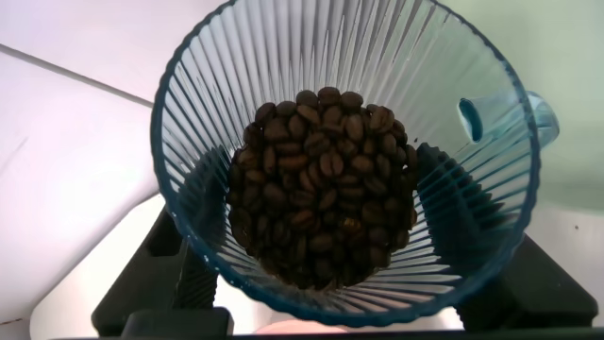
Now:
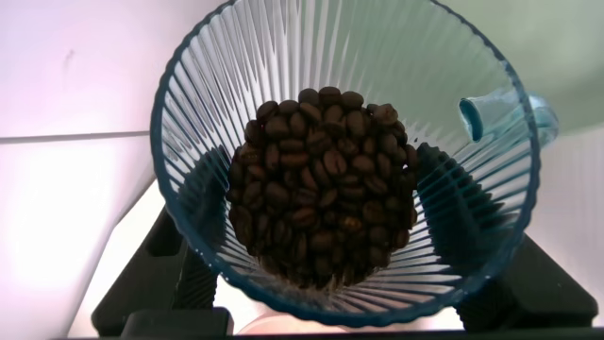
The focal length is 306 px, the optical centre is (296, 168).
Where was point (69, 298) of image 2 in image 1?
[57, 267]
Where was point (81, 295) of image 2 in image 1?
[68, 268]
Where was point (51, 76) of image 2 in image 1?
[163, 44]
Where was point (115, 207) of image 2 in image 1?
[144, 185]
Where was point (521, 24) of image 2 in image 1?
[579, 109]
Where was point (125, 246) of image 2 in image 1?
[137, 228]
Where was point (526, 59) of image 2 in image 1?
[579, 139]
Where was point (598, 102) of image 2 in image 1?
out of view
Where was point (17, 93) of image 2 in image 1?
[133, 47]
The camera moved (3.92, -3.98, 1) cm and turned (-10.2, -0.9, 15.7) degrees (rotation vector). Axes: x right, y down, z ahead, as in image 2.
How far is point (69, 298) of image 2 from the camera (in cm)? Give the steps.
Same point in image 1: (57, 267)
Lens distortion: small
Without the rotation = (57, 267) rotated by (10.2, 0.9, -15.7) degrees = (104, 265)
Shift in x = 104 - 69 = 35 px
Pixels from centre = 104 - 296 = -192 px
Depth = (focal length * move right - pixels from centre * move ahead) / shift = (306 * 3.92 - (-192) * 1) / 35 = (1199.52 - (-192)) / 35 = 1391.52 / 35 = 39.8 cm
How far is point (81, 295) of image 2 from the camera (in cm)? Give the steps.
Same point in image 1: (68, 268)
Lens distortion: small
Without the rotation = (68, 268) rotated by (10.2, 0.9, -15.7) degrees = (114, 263)
Shift in x = 114 - 81 = 33 px
Pixels from centre = 114 - 296 = -182 px
Depth = (focal length * move right - pixels from centre * move ahead) / shift = (306 * 3.92 - (-182) * 1) / 33 = (1199.52 - (-182)) / 33 = 1381.52 / 33 = 41.9 cm
